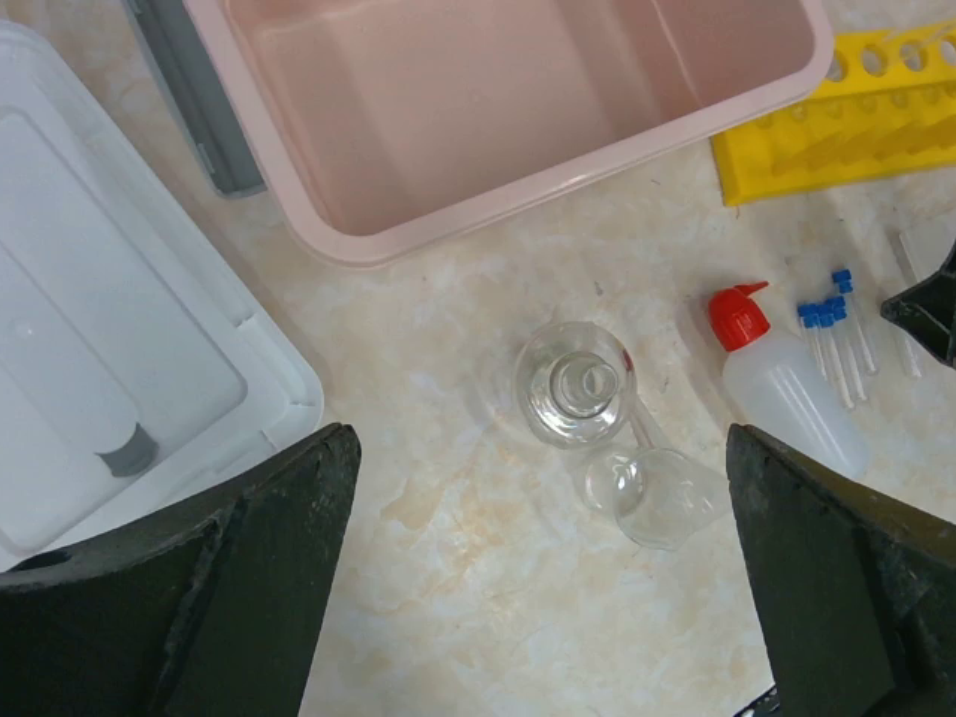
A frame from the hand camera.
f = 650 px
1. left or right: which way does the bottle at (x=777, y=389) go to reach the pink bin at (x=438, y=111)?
Left
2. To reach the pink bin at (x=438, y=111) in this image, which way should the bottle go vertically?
Up
